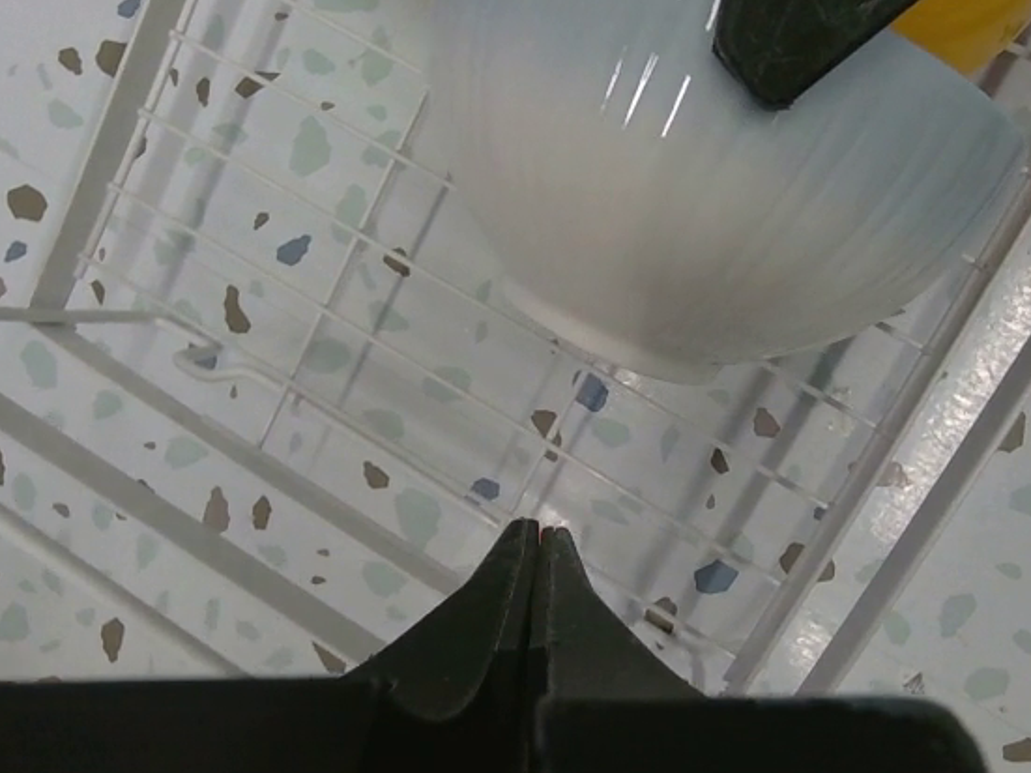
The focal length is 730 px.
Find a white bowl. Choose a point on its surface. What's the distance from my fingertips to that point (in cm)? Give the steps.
Where the fingertips would meet: at (540, 538), depth ≈ 14.8 cm
White bowl: at (717, 188), depth ≈ 10.7 cm
Ahead = object depth − fingertip depth = 10.7 − 14.8 = -4.1 cm
Right of the fingertips ≈ 2.8 cm
Down from the fingertips ≈ -5.8 cm
Straight-line distance = √(ahead² + right² + down²) = √((-4.1)² + 2.8² + (-5.8)²) = 7.6 cm
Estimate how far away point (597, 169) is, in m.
0.11
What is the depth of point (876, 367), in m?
0.25
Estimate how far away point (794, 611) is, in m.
0.26
